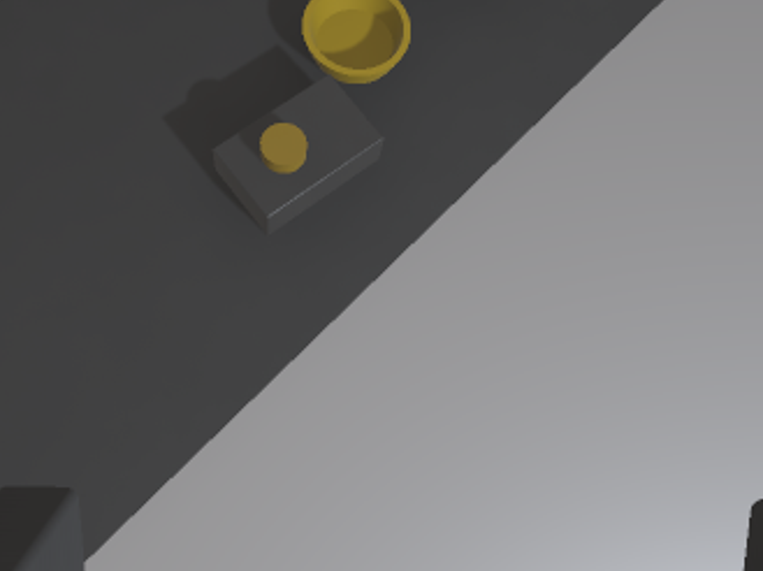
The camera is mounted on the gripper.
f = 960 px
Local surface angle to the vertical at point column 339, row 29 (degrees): 89
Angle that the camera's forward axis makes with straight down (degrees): 18
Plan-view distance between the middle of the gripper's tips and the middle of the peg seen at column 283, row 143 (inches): 7
